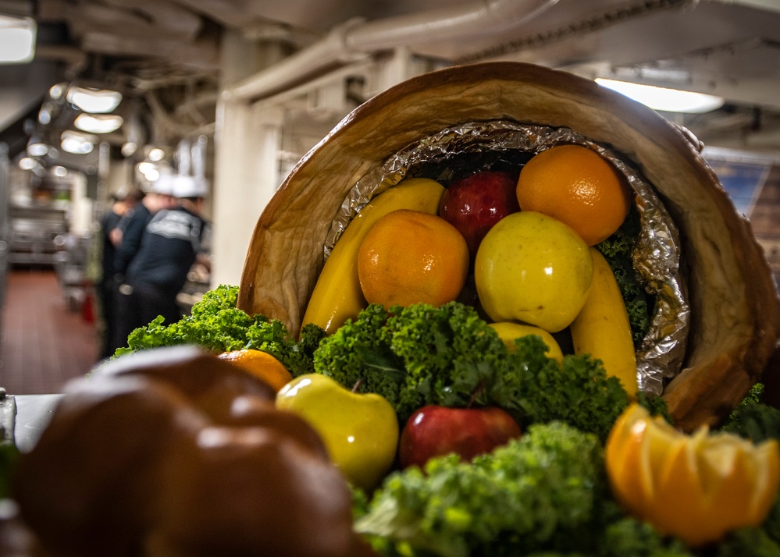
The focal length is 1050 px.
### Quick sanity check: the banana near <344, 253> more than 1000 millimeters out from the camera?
No

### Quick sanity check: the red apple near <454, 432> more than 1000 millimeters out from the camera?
No

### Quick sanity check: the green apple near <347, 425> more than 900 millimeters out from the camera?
No

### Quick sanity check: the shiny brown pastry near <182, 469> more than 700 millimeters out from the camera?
No

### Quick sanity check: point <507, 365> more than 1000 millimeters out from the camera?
No

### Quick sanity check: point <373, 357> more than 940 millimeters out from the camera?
No

